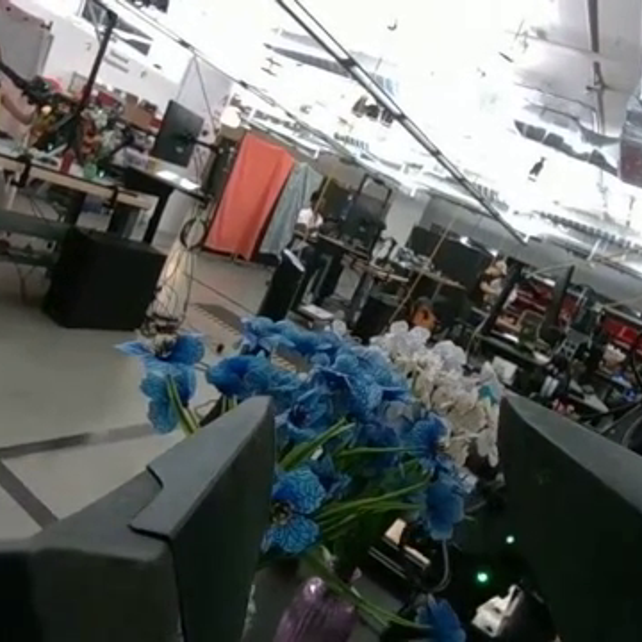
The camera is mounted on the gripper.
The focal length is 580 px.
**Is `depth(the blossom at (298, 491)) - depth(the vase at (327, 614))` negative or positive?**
Negative

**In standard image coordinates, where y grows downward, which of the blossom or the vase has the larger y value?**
The vase

